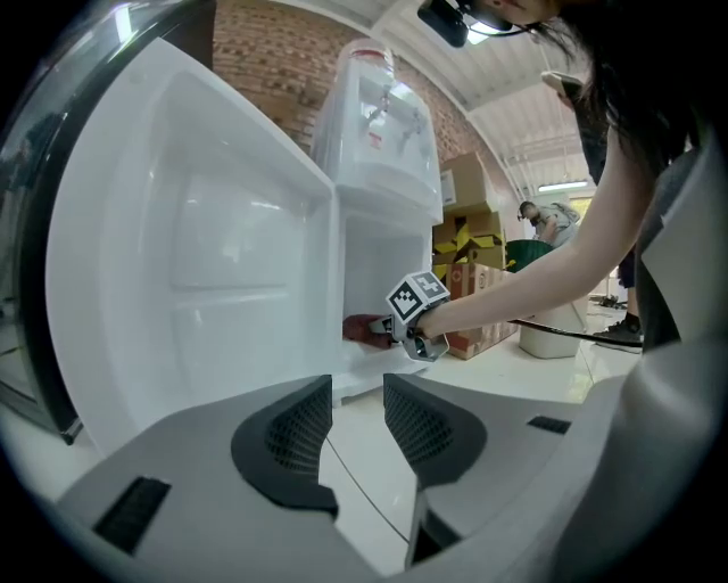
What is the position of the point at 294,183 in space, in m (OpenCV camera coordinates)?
(-0.096, -0.145, 0.203)

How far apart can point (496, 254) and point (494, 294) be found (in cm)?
50.6

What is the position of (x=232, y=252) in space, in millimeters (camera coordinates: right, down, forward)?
(-129, -37, 142)

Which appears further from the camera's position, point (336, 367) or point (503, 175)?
point (503, 175)

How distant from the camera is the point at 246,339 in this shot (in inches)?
6.23

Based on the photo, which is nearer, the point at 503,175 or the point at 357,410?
the point at 357,410

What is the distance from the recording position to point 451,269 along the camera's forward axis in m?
0.540

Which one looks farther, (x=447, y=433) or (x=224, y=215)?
(x=224, y=215)

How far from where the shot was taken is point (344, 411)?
272mm

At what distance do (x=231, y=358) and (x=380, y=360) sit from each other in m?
0.301

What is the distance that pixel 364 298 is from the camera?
544 mm

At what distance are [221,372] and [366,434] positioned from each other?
0.752 ft

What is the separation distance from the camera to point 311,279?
0.260m

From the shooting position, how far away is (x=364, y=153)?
29.6 centimetres

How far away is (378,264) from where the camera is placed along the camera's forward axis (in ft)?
1.837

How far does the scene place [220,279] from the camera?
5.16 inches

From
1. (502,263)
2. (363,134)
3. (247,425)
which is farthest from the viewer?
(502,263)

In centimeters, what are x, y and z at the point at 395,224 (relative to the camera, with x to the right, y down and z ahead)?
(7.5, -15.7, 39.4)

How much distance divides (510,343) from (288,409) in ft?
2.866

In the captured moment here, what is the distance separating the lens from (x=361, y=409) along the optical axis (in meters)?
0.281

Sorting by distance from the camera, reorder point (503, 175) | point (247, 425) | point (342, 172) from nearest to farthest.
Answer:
1. point (247, 425)
2. point (342, 172)
3. point (503, 175)

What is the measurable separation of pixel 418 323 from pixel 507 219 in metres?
3.216

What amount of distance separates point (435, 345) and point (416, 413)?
26.7cm
